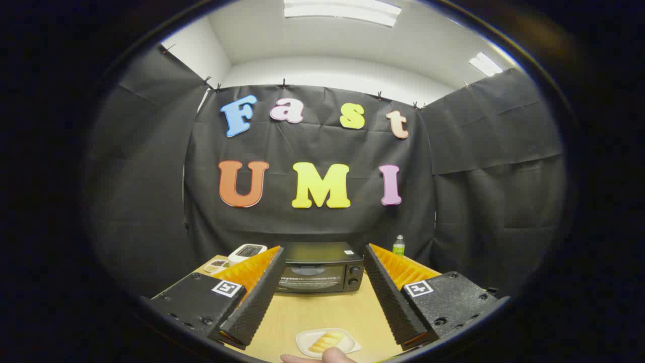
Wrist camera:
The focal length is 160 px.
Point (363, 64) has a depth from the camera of 118.6 centimeters.
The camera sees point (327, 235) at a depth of 90.1 centimeters.
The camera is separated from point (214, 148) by 83.2 centimeters.
